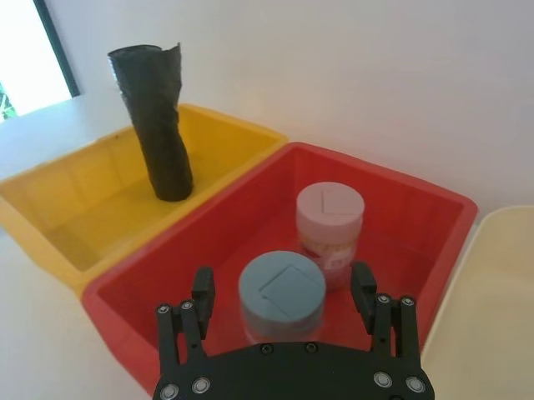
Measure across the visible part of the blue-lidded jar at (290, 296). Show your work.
Physical size ≈ 4.4 cm
Edges: (239, 296), (324, 296)
Size in the image = 324 - 239 = 85 px
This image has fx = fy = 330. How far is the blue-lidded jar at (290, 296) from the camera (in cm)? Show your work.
Distance from the camera = focal length · physical size / size in the image = 330 · 4.4 / 85 = 17.1 cm
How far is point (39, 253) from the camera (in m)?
0.238
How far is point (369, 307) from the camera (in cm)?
14.5
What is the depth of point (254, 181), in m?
0.288
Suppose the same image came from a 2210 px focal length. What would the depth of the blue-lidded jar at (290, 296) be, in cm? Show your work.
Distance from the camera = focal length · physical size / size in the image = 2210 · 4.4 / 85 = 114.4 cm
